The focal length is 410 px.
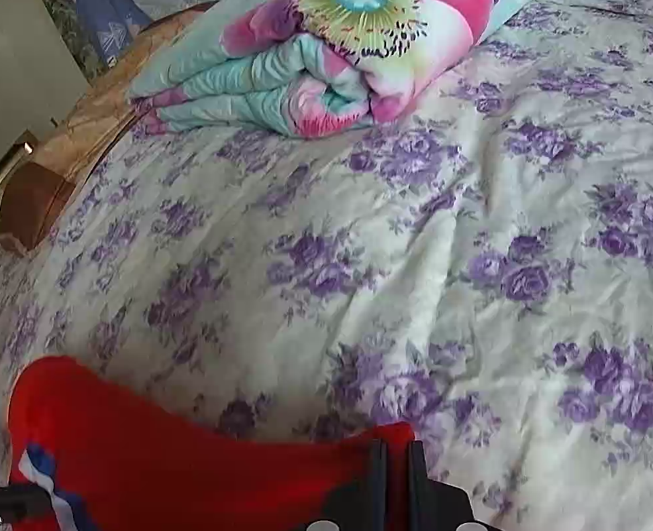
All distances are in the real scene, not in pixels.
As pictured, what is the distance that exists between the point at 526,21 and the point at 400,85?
0.767 feet

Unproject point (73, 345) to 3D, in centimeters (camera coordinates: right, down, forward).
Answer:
(-20.6, 5.1, 27.9)

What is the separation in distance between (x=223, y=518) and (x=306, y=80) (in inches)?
10.87

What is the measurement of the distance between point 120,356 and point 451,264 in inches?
8.36

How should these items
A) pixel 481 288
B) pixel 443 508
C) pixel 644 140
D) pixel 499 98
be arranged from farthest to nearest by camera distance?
pixel 499 98 → pixel 644 140 → pixel 481 288 → pixel 443 508

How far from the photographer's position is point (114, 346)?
0.25 meters

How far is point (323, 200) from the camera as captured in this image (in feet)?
0.78

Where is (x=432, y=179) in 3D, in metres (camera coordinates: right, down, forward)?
(0.059, -0.051, 0.230)

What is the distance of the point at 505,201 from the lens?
20.3 centimetres

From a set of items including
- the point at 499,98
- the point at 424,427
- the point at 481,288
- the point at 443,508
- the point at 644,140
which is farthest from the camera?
the point at 499,98

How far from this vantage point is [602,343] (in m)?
0.14

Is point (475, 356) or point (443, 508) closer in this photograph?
point (443, 508)

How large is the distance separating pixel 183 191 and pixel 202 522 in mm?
270

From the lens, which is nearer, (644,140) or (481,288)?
(481,288)

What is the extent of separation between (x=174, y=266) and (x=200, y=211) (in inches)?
2.00

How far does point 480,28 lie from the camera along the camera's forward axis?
293 millimetres

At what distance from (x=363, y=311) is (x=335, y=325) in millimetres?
15

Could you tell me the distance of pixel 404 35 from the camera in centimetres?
23.6

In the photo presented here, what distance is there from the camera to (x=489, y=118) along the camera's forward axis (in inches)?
9.77

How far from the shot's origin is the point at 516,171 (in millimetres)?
213

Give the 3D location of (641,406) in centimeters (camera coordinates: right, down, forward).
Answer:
(11.9, 4.9, 11.4)

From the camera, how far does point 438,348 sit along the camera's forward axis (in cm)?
16.6

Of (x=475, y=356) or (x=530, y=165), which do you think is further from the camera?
(x=530, y=165)
